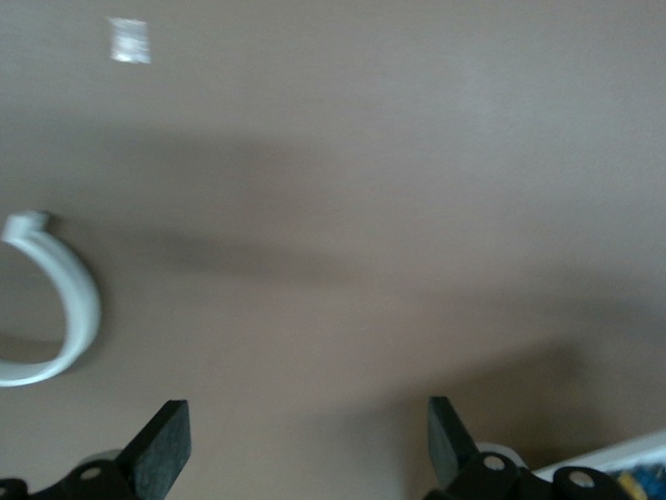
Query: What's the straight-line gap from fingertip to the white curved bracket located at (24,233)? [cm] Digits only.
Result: 30.7
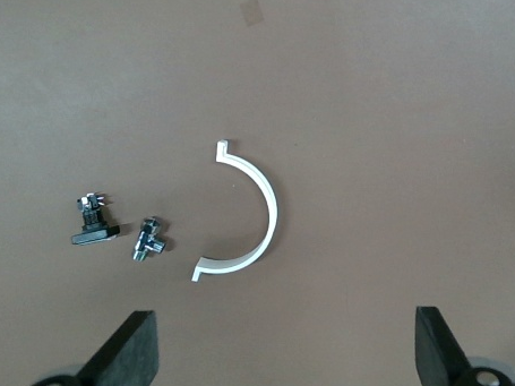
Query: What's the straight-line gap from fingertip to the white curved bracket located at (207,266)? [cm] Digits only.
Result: 44.2
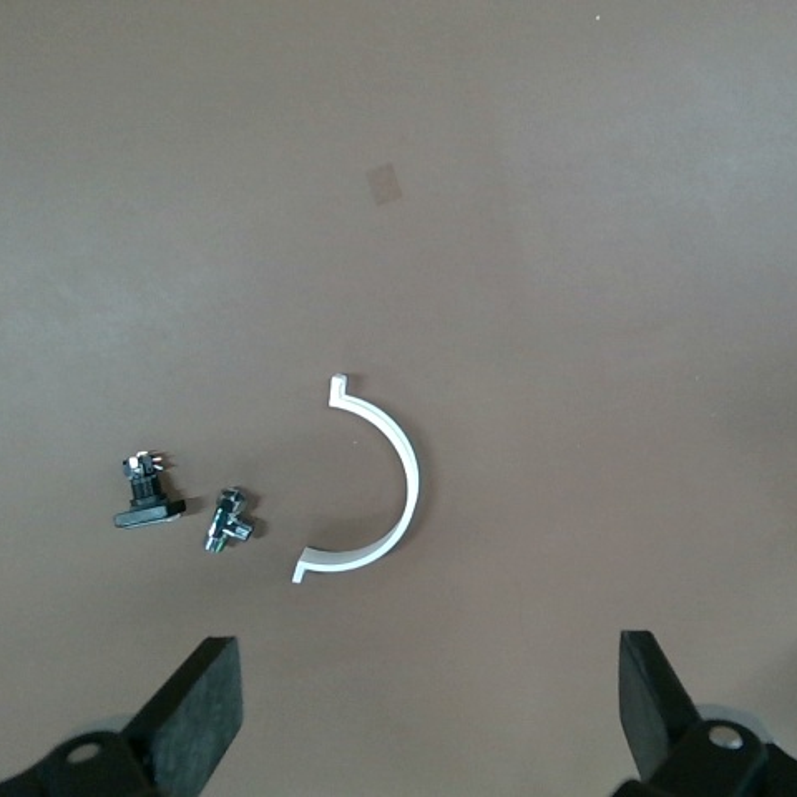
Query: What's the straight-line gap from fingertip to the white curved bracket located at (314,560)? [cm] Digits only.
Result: 43.7
